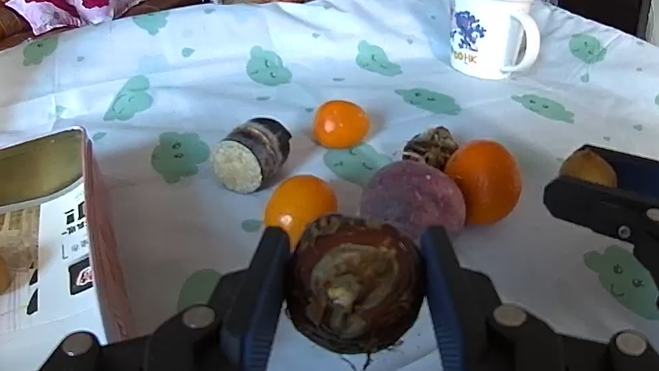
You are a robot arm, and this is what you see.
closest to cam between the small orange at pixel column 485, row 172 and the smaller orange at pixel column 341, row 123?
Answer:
small orange
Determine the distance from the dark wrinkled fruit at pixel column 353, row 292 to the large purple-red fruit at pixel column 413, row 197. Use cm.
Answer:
9.2
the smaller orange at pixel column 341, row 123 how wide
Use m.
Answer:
0.040
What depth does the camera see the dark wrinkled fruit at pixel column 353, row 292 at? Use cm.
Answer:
9.6
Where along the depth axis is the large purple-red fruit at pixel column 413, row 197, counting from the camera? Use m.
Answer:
0.184
